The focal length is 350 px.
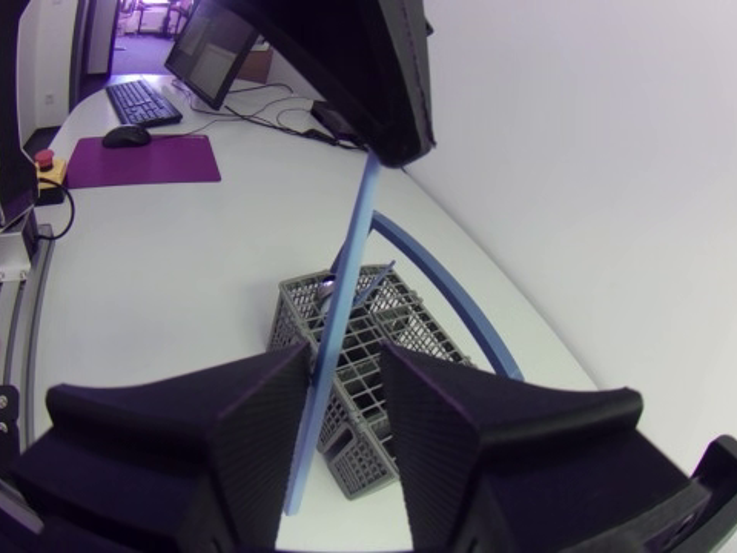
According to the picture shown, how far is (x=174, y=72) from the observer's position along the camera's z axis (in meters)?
0.944

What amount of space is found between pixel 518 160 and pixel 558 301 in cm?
32.7

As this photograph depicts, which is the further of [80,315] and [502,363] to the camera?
[80,315]

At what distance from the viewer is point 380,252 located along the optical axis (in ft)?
2.157

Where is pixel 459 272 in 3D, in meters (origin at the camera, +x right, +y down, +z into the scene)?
(0.189, -0.007, 0.706)

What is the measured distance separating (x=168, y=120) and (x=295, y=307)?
30.02 inches

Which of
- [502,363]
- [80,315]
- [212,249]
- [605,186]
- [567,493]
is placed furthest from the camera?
[605,186]

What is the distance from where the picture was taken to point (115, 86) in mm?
827

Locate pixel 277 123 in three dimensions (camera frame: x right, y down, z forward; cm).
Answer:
(-28.1, -47.4, 98.6)

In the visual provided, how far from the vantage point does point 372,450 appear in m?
0.252

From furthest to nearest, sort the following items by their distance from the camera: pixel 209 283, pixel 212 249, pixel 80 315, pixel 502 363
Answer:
pixel 212 249 > pixel 209 283 > pixel 80 315 > pixel 502 363

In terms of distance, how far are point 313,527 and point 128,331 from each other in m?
0.307

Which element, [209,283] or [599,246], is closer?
[209,283]

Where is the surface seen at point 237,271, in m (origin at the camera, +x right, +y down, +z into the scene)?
(-0.194, -0.007, 0.491)

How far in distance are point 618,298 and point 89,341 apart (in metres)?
0.859

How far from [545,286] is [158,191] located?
0.817 meters

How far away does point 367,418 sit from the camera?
0.886ft

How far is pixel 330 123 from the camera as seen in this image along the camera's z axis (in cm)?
106.0

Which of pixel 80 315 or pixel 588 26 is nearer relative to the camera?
pixel 80 315

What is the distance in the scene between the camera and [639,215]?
506 mm

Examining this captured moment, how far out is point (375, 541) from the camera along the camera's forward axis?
0.281 meters

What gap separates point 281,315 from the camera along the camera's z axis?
1.144ft

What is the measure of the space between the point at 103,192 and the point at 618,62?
3.368ft
